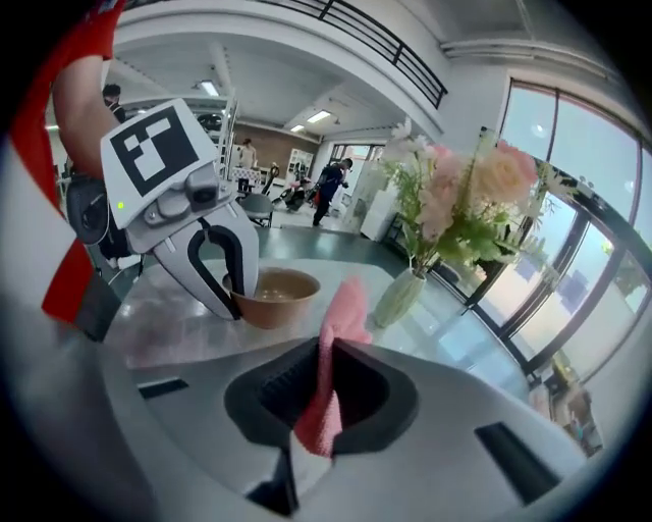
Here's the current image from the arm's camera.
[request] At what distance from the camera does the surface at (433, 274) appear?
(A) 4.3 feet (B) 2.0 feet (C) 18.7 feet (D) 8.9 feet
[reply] D
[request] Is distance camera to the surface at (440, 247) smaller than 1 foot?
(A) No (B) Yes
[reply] B
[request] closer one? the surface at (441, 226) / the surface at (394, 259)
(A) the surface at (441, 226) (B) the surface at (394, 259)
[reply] A
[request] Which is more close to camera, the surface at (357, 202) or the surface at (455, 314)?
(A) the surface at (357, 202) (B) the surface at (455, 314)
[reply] B
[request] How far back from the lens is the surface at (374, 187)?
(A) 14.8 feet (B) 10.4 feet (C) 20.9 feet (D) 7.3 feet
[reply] B
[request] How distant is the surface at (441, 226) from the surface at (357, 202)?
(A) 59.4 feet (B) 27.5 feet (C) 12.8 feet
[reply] C
